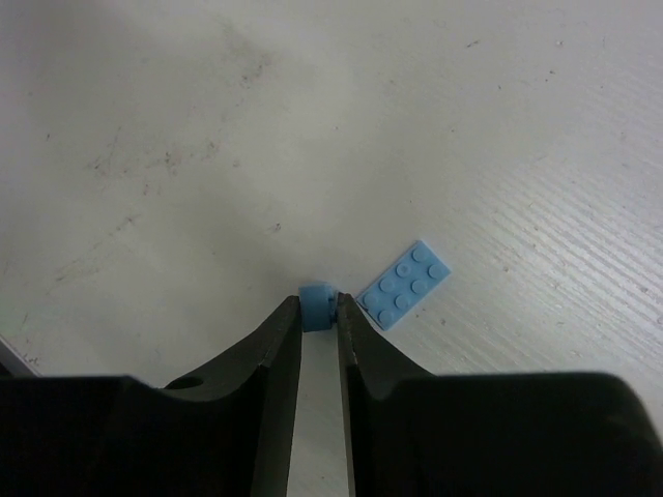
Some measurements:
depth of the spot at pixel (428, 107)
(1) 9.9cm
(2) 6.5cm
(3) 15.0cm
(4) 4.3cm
3

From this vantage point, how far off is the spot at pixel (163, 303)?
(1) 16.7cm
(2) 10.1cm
1

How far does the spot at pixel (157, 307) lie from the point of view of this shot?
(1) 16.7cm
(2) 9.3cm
1

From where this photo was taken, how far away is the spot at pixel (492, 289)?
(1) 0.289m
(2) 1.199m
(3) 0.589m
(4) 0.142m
4

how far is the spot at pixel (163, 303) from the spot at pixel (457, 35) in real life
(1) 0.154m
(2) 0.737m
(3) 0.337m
1

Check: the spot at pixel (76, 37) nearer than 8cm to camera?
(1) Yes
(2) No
2

